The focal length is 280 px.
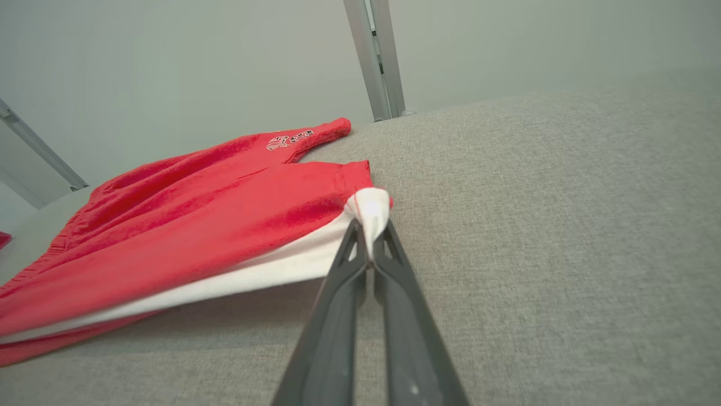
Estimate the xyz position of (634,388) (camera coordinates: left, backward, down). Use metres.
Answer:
(-0.101, -0.096, 0.069)

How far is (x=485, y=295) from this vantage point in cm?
13.4

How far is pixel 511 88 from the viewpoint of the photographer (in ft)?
1.810

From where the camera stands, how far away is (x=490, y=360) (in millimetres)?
115

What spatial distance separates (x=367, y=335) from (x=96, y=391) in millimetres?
162

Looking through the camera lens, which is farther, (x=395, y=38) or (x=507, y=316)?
(x=395, y=38)

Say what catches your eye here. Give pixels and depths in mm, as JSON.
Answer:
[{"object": "metal post", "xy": [371, 57], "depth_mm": 547}]

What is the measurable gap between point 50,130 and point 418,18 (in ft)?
3.343

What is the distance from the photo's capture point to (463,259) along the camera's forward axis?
0.152m

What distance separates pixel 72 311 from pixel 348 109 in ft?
1.819

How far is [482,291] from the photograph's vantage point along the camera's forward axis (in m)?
0.137

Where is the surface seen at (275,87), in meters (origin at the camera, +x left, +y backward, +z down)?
(0.185, -0.603, -0.249)

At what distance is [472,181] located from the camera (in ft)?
0.644

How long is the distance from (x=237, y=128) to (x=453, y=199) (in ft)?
2.090

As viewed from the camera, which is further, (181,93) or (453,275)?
(181,93)

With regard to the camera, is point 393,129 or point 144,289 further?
point 393,129

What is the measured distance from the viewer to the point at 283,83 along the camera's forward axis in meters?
0.595

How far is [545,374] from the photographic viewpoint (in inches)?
4.20
